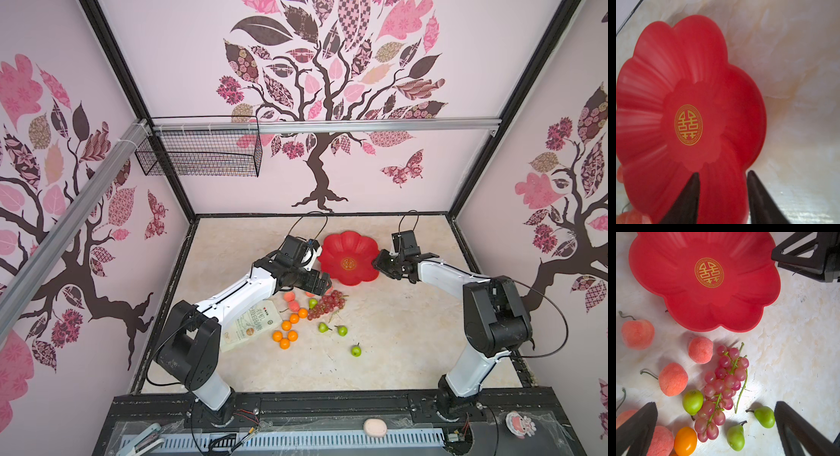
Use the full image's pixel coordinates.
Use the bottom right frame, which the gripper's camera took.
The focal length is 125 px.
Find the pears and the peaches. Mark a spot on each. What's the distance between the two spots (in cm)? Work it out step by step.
Pears: pixel (765, 416), depth ≈ 21.8 cm
Peaches: pixel (673, 379), depth ≈ 16.7 cm
Difference in the image plane ≈ 16.2 cm
Depth difference = 21.8 - 16.7 = 5.1 cm
Total distance = √(difference in the image plane² + depth difference²) = √(16.2² + 5.1²) = 17.0 cm
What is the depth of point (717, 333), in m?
0.239
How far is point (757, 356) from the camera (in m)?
0.257
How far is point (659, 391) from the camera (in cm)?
19.7
